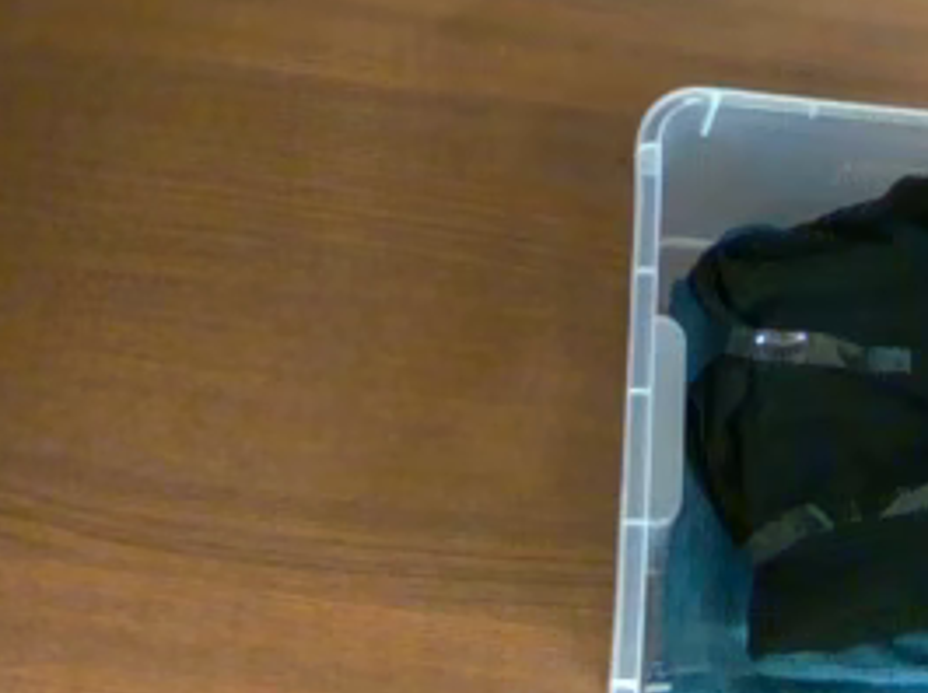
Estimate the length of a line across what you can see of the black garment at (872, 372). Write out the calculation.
True size ≈ 17.0 cm
Edge pixels: (842, 212), (922, 628)
Apparent size = √((922 - 842)² + (628 - 212)²) = 424 px
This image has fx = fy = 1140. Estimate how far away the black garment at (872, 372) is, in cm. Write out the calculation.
Depth = focal length · true size / apparent size = 1140 · 17.0 / 424 = 45.7 cm
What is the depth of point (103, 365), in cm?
58.0
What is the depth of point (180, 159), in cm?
62.7
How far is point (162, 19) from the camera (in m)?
0.66
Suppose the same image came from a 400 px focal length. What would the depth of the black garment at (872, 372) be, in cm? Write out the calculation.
Depth = focal length · true size / apparent size = 400 · 17.0 / 424 = 16.0 cm
